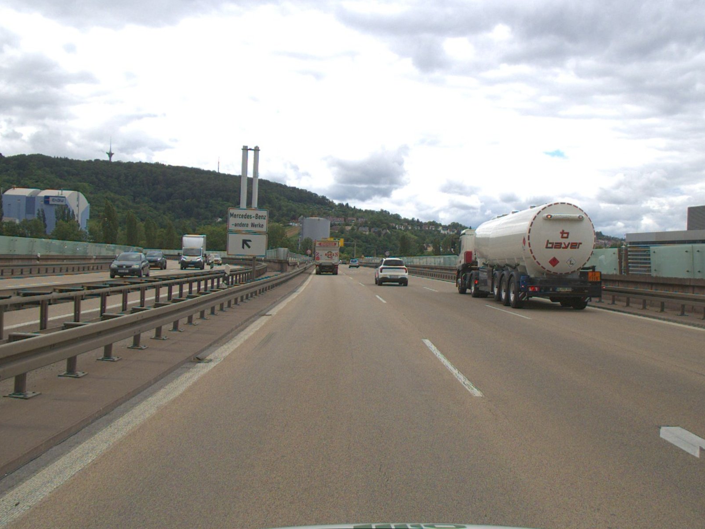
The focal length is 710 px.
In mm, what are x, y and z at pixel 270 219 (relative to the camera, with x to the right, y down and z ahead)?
(-3310, -1754, 28959)

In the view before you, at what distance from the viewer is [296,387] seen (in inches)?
343

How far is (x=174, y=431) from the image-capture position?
640 centimetres

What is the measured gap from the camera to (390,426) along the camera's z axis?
670 centimetres

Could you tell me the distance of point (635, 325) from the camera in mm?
17492

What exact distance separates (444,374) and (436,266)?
64543 millimetres

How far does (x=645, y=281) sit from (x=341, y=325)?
14.1 meters

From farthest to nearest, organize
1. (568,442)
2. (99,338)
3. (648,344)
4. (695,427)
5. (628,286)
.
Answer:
(628,286), (648,344), (99,338), (695,427), (568,442)

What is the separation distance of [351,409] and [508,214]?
75.1 ft

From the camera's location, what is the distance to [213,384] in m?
8.89

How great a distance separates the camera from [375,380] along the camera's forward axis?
368 inches

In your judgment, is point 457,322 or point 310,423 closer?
point 310,423

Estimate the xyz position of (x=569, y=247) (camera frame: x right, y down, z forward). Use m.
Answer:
(6.74, -0.52, 21.86)

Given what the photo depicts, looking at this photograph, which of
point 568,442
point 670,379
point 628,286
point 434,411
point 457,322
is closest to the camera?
point 568,442

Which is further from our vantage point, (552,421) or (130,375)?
(130,375)

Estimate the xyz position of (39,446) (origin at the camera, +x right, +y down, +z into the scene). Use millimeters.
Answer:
(-2439, 1352, 5624)

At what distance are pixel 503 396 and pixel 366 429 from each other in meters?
2.28

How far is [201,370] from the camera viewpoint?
9985 mm

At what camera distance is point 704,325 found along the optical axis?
696 inches

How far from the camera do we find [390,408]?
752 centimetres

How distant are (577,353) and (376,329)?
499 cm

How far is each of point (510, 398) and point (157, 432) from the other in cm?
394

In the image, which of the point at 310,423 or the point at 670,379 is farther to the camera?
the point at 670,379
